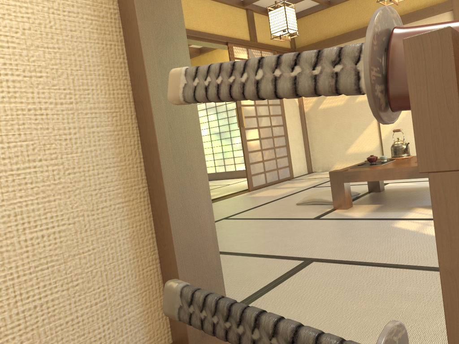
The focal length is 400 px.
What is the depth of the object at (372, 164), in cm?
380.7
